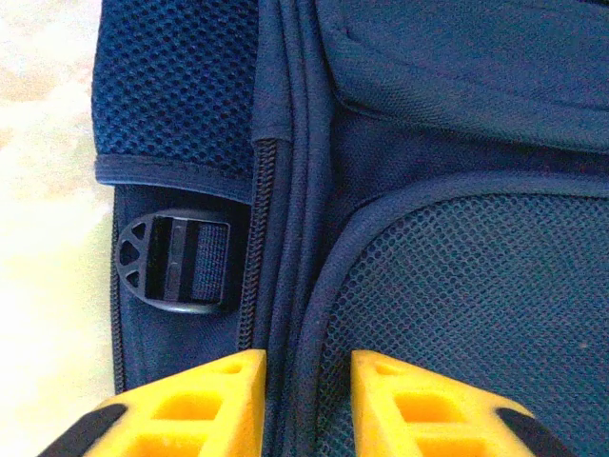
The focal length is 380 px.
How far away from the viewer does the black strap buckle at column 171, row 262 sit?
10.7 centimetres

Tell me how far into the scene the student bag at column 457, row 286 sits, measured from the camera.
10.5 centimetres

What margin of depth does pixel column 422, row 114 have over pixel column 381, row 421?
4.8 centimetres

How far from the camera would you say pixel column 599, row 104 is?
11.6 centimetres

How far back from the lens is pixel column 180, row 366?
11.5 centimetres

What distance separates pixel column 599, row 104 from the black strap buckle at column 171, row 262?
13.9 centimetres

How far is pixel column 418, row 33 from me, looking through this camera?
11.1 centimetres

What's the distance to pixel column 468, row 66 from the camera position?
11.1 centimetres

